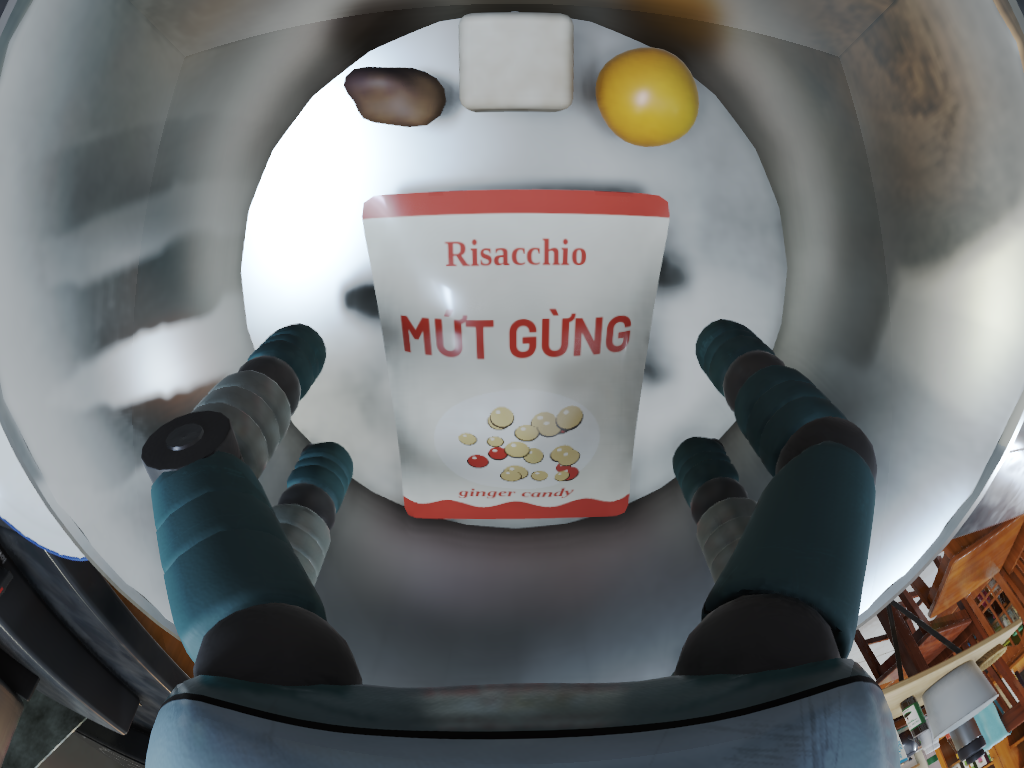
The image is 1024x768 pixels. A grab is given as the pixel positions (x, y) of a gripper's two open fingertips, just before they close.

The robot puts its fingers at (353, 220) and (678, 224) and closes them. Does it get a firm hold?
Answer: No

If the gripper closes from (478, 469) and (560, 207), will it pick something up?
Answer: No

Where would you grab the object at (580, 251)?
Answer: [[371, 373], [662, 372]]

